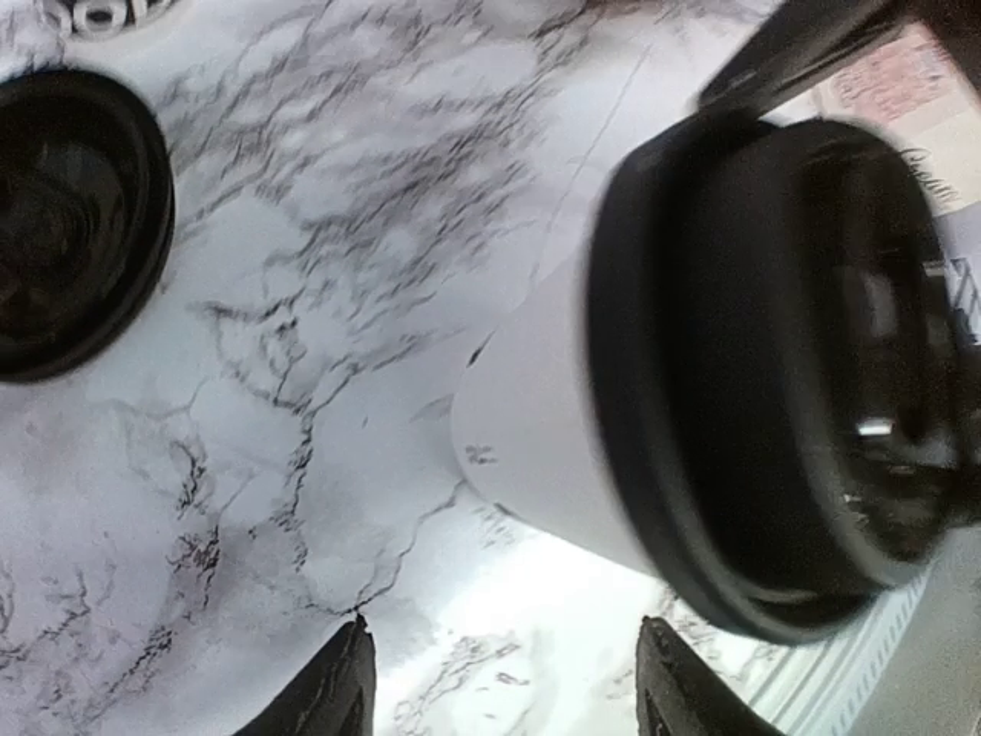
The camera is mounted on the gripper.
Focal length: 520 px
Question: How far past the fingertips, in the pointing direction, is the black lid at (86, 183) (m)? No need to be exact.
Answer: 0.06

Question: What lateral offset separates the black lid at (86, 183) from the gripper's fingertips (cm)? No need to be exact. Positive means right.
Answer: -12

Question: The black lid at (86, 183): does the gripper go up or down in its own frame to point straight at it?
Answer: up

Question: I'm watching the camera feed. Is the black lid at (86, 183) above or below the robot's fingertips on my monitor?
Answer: above

